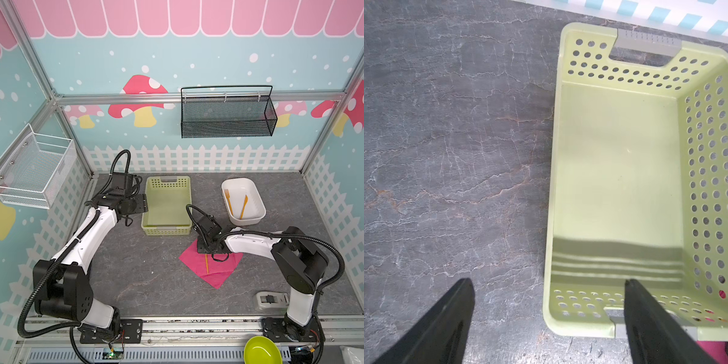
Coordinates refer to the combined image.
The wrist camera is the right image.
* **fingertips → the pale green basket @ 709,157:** 274 mm
